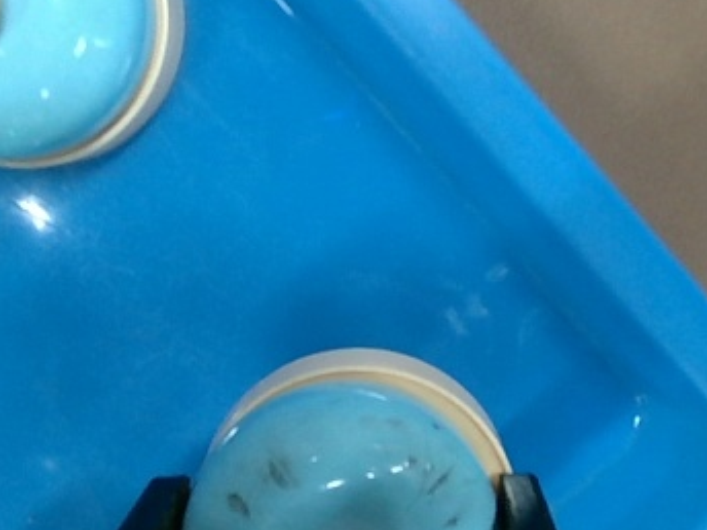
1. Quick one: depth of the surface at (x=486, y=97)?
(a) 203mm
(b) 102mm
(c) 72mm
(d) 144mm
(d)
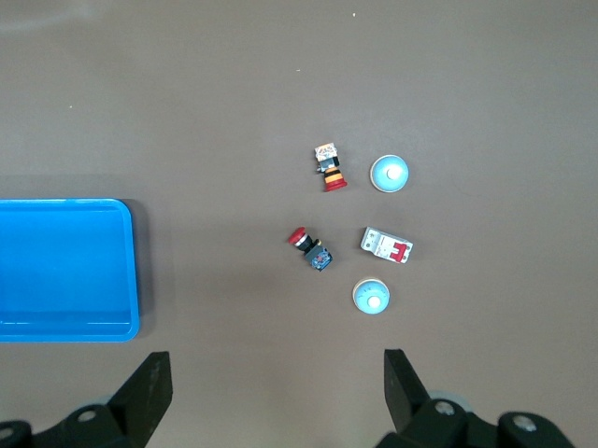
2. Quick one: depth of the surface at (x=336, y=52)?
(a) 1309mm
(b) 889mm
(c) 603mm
(c)
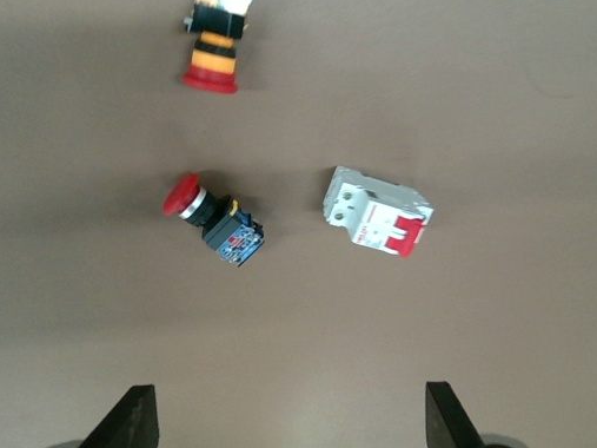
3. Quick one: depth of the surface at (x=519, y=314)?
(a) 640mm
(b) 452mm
(b)
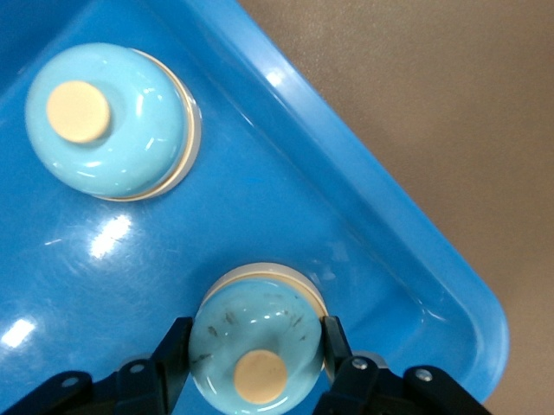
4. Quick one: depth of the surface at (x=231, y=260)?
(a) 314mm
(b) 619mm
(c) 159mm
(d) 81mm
(c)
